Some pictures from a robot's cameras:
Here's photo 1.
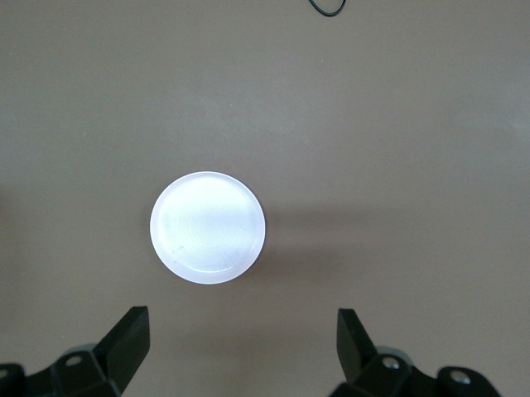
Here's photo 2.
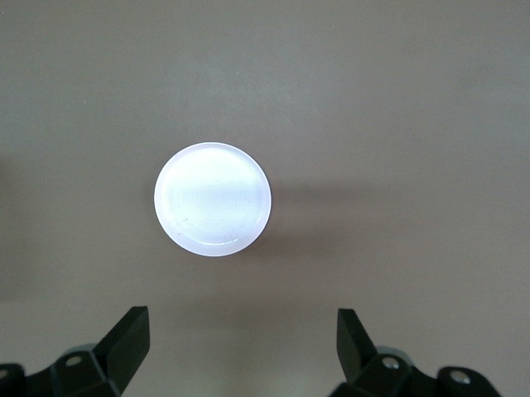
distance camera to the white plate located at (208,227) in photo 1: 529 mm
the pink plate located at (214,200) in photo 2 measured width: 186 mm
